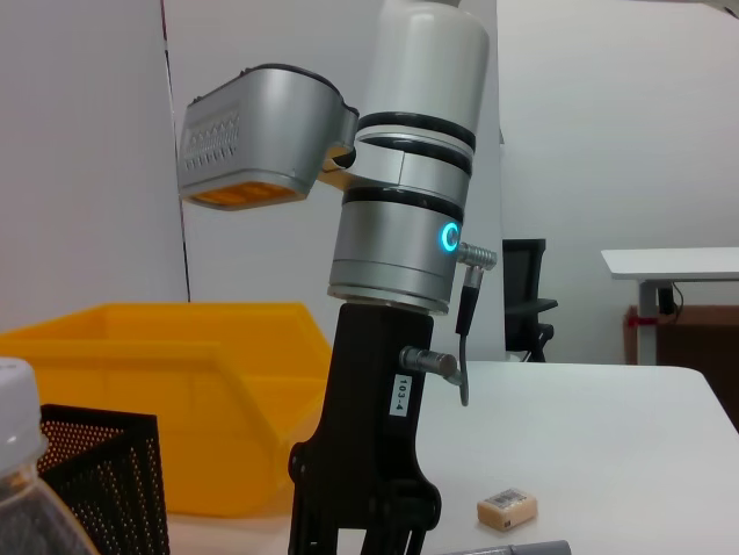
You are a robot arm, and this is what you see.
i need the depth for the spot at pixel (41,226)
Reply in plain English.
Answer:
In camera coordinates, the spot at pixel (41,226) has a depth of 66.7 centimetres.
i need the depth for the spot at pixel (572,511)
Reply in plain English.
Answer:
In camera coordinates, the spot at pixel (572,511) has a depth of 45.5 centimetres.
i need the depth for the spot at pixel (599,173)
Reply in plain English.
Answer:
In camera coordinates, the spot at pixel (599,173) has a depth of 268.2 centimetres.
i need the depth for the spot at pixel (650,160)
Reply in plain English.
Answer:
In camera coordinates, the spot at pixel (650,160) has a depth of 263.4 centimetres.
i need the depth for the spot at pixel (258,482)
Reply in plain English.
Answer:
In camera coordinates, the spot at pixel (258,482) has a depth of 44.9 centimetres.
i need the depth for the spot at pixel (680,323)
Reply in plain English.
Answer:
In camera coordinates, the spot at pixel (680,323) has a depth of 223.8 centimetres.
